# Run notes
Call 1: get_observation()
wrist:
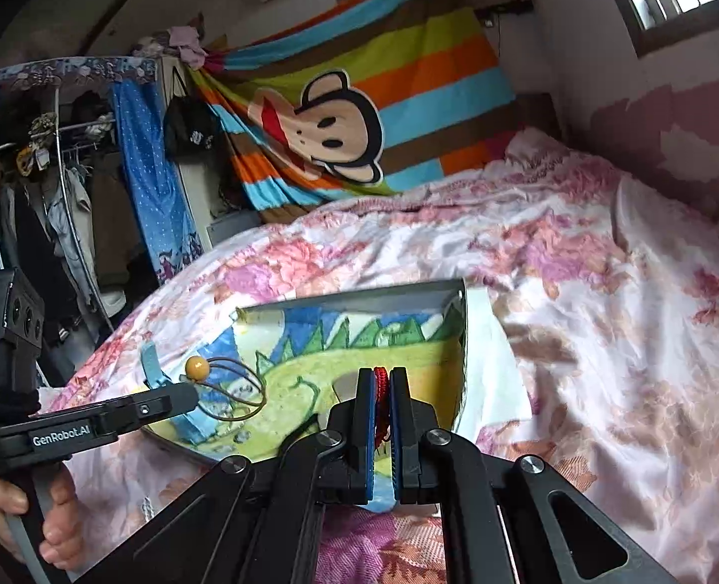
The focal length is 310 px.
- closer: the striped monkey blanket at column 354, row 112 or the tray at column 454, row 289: tray
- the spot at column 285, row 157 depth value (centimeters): 140.0
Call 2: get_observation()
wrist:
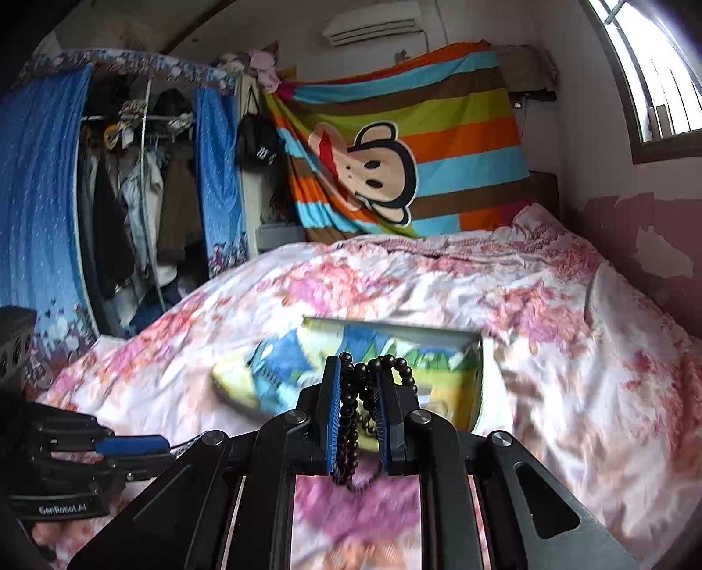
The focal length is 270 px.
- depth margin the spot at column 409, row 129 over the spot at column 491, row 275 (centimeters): 54.2
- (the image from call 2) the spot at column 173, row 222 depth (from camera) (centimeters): 101.0
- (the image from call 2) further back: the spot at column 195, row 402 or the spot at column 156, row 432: spot at column 195, row 402
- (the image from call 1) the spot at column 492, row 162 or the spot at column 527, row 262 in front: spot at column 527, row 262
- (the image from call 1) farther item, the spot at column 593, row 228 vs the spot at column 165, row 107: spot at column 165, row 107
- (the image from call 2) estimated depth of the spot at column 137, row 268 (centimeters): 105.2
